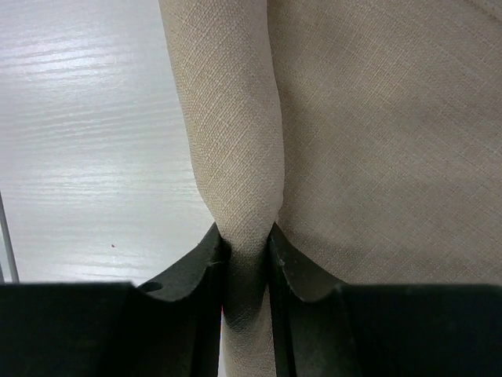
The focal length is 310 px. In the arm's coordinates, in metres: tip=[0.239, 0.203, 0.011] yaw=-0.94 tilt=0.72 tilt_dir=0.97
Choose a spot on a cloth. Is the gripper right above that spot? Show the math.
Cloth: pixel (343, 118)
Where the gripper would land: (245, 232)
Gap right in the picture: about 0.043 m
Gap up in the picture: about 0.053 m
Picture right, in the arm's axes = (cos(yaw), sin(yaw)) = (cos(-0.94), sin(-0.94)) = (0.590, -0.808)
Picture up, in the arm's axes = (-sin(yaw), cos(yaw)) = (0.808, 0.590)
Move = gap right * picture right + gap up * picture up = 0.043 * (0.590, -0.808) + 0.053 * (0.808, 0.590) = (0.068, -0.003) m
New position = tip + move = (0.239, 0.203) + (0.068, -0.003) = (0.307, 0.200) m
Distance to move = sqrt(0.068^2 + (-0.003)^2) = 0.068 m
Lined up (within 0.02 m)? 0.068 >= 0.02, so no
